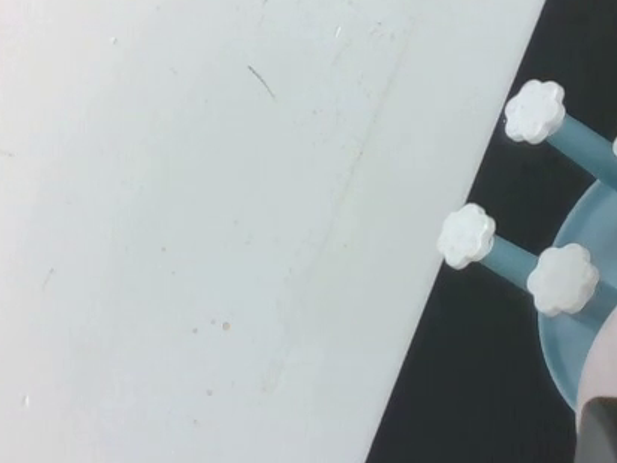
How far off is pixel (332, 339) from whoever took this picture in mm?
606 mm.
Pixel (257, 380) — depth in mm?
575 mm.
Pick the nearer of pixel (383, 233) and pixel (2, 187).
Pixel (2, 187).
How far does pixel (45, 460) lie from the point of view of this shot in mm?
501 mm.
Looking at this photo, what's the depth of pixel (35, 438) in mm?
496 mm.
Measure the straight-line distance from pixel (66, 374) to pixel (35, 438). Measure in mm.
37 mm.
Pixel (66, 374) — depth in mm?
501 mm.
